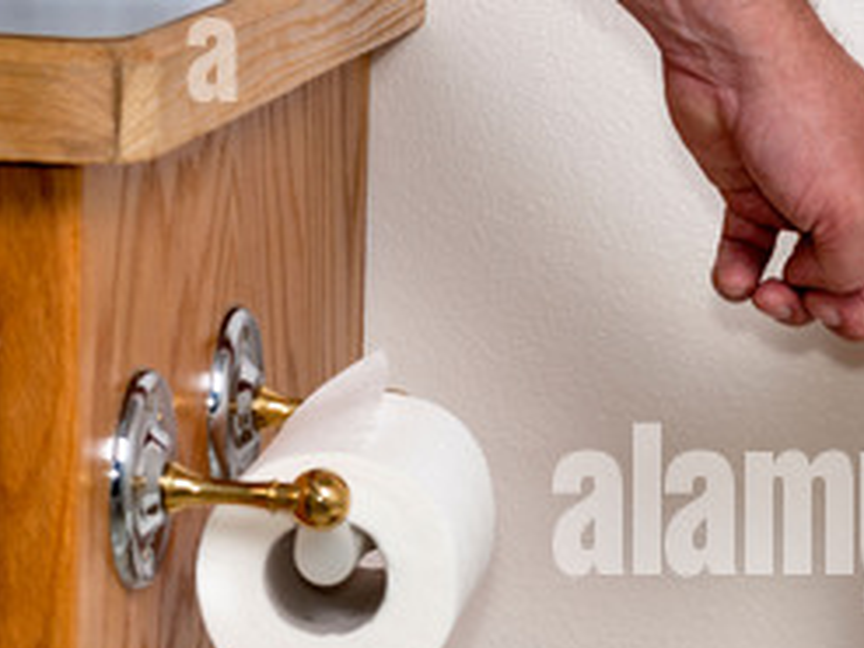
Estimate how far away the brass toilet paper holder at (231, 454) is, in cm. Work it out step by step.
Endpoints: (111, 560), (346, 484)
Physical span ≈ 10.2 cm
Span in pixels = √((346 - 111)² + (560 - 484)²) = 247 px
Focal length ≈ 3610 px
Distance from the camera = focal length × physical span / span in pixels = 3610 × 10.2 / 247 = 149.1 cm
